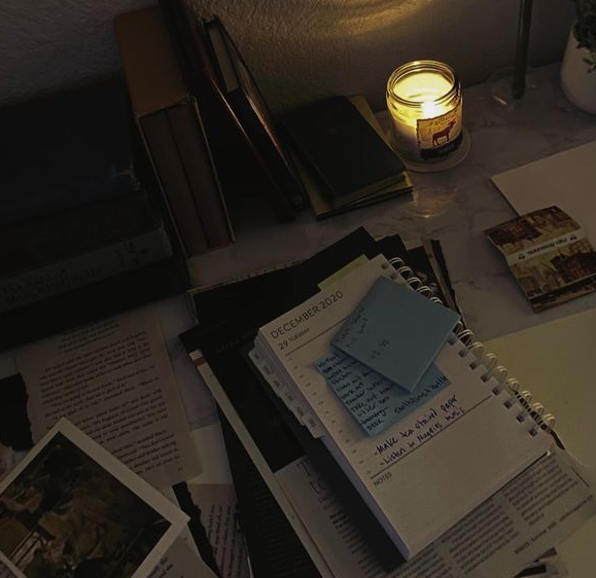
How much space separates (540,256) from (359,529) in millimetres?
379

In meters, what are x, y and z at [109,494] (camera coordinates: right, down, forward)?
(-0.19, 0.21, 0.77)

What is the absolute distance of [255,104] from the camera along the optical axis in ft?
2.82

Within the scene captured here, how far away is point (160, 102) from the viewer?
782 millimetres

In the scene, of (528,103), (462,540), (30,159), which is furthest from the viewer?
(528,103)

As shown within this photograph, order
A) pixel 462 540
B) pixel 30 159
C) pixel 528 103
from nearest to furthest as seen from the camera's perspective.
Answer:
pixel 462 540, pixel 30 159, pixel 528 103

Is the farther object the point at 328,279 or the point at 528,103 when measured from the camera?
the point at 528,103

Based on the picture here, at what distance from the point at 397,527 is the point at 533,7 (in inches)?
28.6

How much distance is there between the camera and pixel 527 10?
0.95m

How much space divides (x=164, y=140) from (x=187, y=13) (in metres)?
0.15

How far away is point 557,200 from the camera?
94 cm

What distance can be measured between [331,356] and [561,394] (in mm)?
240

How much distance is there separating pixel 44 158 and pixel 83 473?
34 cm

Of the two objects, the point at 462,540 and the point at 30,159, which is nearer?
the point at 462,540

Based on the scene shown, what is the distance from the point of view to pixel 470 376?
771 mm

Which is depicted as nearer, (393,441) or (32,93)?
(393,441)

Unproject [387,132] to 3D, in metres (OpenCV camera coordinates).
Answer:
(0.12, -0.22, 1.05)

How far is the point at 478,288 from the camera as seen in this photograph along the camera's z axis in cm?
88

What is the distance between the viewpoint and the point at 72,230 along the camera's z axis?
815 mm

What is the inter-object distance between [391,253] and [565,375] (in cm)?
23

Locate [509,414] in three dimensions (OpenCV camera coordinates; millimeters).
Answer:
(204, 122, 748)

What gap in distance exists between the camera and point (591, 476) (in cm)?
74

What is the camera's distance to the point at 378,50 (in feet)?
3.36
